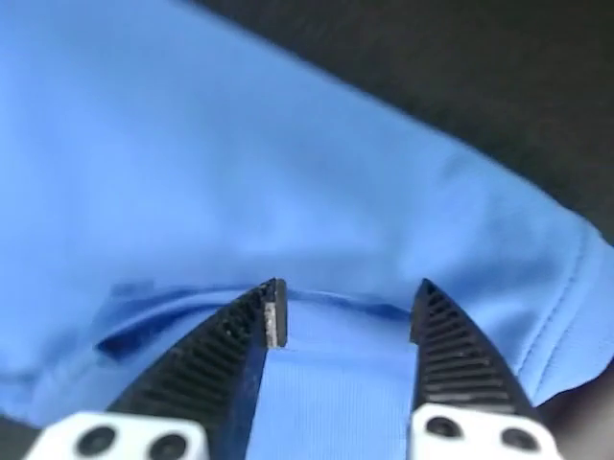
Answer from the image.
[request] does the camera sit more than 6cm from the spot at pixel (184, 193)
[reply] yes
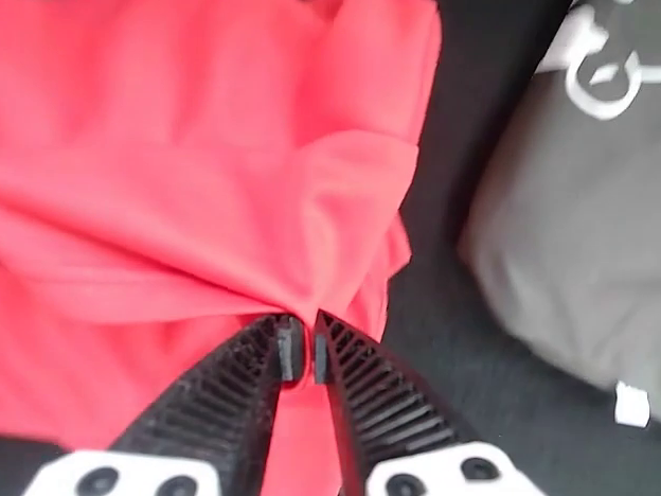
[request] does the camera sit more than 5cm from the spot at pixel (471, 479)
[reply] yes
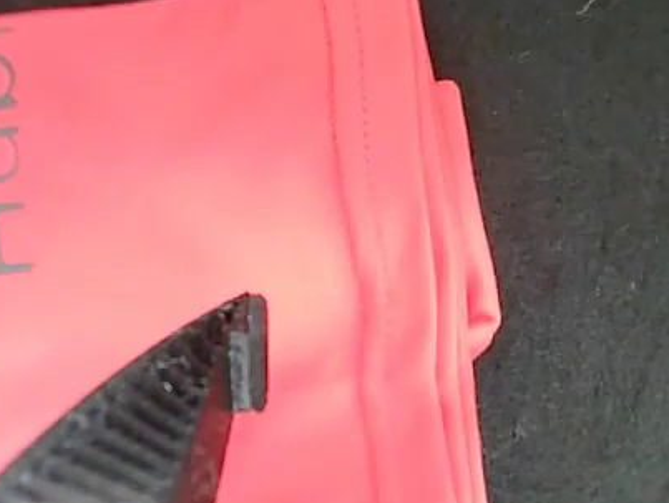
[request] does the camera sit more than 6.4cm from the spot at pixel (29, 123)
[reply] yes
